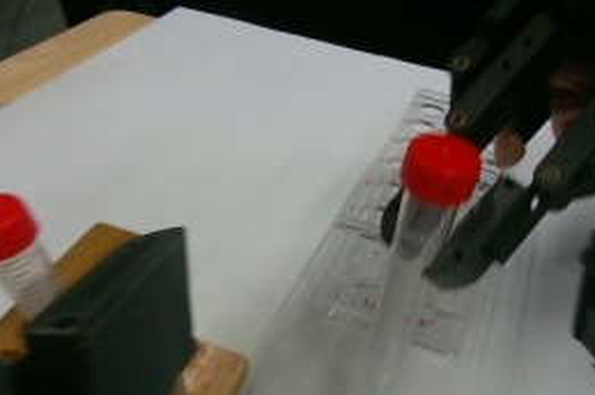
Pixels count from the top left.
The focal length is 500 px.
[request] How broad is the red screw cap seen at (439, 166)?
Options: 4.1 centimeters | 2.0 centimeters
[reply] 2.0 centimeters
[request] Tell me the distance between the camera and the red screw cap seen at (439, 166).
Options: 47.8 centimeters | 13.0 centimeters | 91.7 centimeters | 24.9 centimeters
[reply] 13.0 centimeters
